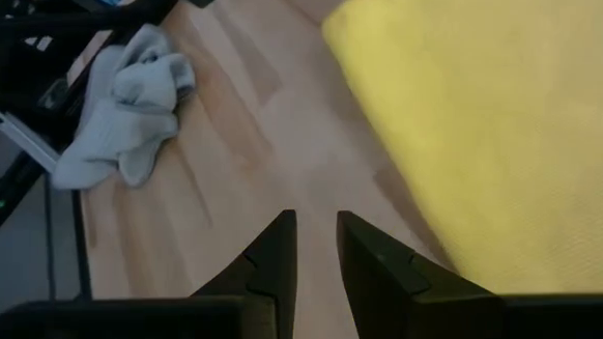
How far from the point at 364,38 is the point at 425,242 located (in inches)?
6.15

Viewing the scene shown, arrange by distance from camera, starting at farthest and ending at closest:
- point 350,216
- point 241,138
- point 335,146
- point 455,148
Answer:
point 241,138
point 335,146
point 455,148
point 350,216

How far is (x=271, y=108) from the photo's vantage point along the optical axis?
1.005 ft

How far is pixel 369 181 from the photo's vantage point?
0.762 feet

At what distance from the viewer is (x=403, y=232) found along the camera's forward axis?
8.25 inches

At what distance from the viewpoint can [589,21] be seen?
0.191 m

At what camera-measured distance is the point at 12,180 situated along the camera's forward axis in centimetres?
57.5

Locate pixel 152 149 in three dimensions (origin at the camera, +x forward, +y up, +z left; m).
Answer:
(0.368, 0.022, 0.164)

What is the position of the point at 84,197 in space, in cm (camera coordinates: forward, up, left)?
(45.0, -3.8, 29.6)

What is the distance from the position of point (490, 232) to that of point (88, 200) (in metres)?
0.463

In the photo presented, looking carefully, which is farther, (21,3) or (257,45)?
(21,3)

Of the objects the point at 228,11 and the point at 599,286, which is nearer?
the point at 599,286

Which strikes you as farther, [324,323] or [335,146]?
[335,146]

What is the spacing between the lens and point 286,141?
285 mm

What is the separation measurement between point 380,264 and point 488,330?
3.1 cm

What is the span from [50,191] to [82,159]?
0.193 m

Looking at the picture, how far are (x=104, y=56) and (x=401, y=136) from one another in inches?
18.06

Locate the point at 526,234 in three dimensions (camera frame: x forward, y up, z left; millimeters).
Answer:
(176, -34, -116)

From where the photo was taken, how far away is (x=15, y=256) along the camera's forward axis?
1.716 feet

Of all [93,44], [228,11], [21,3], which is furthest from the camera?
[21,3]

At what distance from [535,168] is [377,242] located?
0.148 meters

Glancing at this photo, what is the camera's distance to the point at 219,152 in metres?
0.326

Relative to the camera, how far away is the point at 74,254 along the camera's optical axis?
1.369ft
